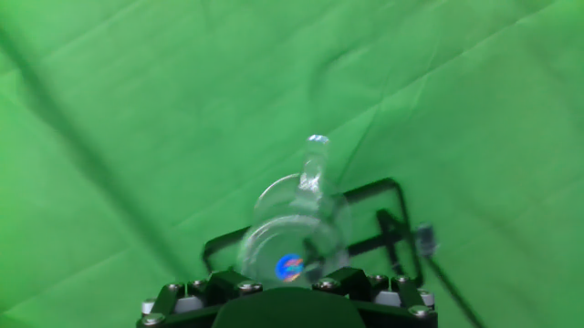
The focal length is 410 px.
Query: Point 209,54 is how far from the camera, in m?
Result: 0.355 metres
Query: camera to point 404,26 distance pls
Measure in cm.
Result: 36.7 centimetres
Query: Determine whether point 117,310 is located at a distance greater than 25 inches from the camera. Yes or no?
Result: No
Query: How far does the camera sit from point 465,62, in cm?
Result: 38.2 centimetres
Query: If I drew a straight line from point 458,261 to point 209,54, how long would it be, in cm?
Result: 33.0 centimetres
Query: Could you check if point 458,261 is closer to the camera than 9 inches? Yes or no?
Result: No
